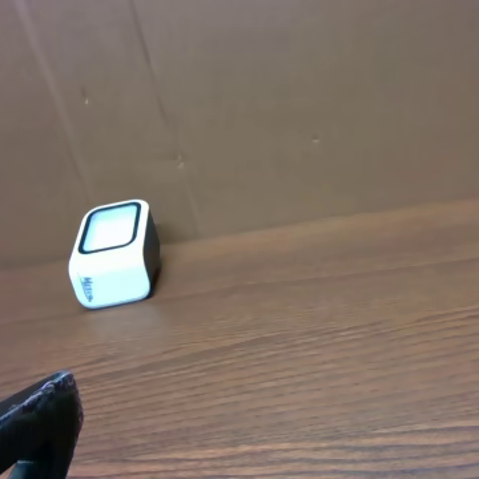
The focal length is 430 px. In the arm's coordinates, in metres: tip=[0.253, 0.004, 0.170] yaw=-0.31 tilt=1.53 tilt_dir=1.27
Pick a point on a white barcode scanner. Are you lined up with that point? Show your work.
White barcode scanner: pixel (113, 264)
Where the gripper would land, going straight down: below the image
Error right in the image ≈ -0.228 m
Error up in the image ≈ 0.358 m
Image right, in the arm's axes = (cos(yaw), sin(yaw)) = (cos(-0.31), sin(-0.31)) = (0.952, -0.305)
Image up, in the arm's axes = (-sin(yaw), cos(yaw)) = (0.305, 0.952)
Move = error right · image right + error up · image up = -0.228 · (0.952, -0.305) + 0.358 · (0.305, 0.952) = (-0.108, 0.410) m
Goal = tip + move = (0.253, 0.004) + (-0.108, 0.410) = (0.145, 0.414) m
Distance to move = √((-0.108)² + 0.410²) = 0.424 m
Lined up (within 0.02 m)? 0.424 ≥ 0.02, so no
